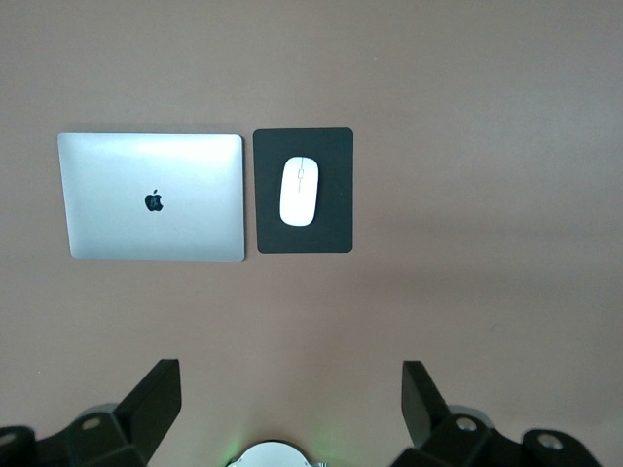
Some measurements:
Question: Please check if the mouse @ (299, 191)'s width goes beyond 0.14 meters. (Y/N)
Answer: N

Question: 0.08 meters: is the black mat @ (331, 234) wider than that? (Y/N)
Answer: Y

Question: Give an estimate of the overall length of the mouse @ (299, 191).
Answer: 0.113 meters

